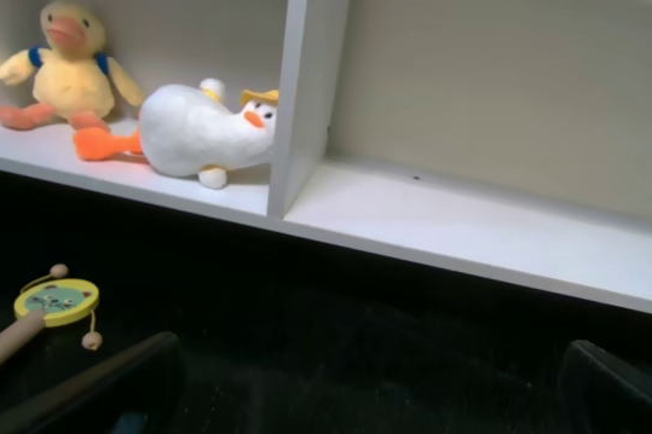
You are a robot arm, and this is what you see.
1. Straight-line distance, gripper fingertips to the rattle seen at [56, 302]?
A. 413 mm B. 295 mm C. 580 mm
B.
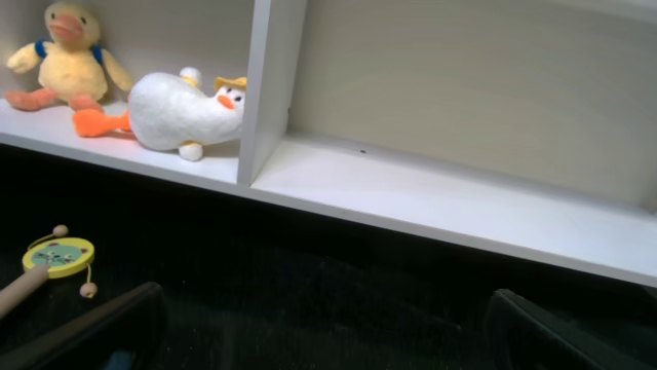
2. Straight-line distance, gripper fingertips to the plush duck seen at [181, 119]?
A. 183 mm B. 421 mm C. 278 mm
C.
